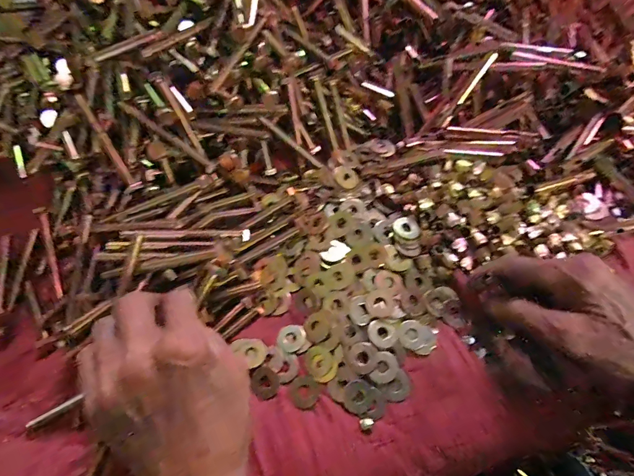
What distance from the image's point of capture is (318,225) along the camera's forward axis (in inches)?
13.61

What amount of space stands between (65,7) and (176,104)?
0.19 metres

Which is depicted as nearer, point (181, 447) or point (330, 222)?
point (181, 447)

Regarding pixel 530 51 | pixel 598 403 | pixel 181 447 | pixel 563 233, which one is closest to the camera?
pixel 181 447

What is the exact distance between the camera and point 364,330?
303 millimetres

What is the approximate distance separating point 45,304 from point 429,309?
0.35 meters

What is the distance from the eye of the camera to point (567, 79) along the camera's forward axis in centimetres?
35.6

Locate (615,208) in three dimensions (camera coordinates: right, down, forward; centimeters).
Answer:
(30.0, -2.9, 35.8)

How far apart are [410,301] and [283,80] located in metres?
0.25

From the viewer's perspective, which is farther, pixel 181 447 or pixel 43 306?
pixel 43 306

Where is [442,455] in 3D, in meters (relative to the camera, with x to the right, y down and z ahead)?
(0.097, 0.168, 0.269)

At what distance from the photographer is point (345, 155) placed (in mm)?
396

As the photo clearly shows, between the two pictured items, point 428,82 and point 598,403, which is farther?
point 428,82

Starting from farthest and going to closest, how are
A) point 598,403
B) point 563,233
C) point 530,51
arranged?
point 530,51
point 563,233
point 598,403

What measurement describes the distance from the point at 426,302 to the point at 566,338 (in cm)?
10.8

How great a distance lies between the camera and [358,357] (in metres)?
0.29

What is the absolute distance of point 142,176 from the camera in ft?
1.22

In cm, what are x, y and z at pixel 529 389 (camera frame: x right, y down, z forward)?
(16.9, 12.1, 27.8)

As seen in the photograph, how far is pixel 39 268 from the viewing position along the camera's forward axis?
0.35 meters

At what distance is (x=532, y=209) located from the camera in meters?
0.34

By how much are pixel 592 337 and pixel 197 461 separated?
0.25m

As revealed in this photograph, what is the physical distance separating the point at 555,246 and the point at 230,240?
0.972 feet

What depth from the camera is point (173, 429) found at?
0.645 feet
